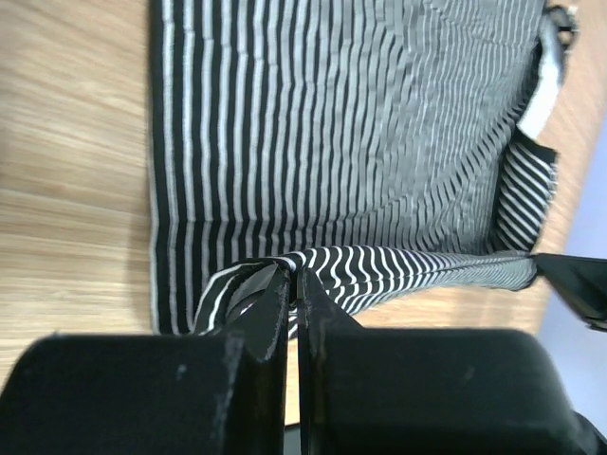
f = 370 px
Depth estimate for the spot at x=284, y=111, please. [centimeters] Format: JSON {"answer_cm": 21.5}
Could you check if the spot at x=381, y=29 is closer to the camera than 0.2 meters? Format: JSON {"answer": false}
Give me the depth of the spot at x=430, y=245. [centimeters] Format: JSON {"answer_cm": 35.6}
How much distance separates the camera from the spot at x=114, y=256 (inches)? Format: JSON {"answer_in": 6.8}
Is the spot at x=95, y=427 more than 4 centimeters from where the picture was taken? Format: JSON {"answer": false}
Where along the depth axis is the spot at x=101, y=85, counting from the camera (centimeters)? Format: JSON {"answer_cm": 15.4}
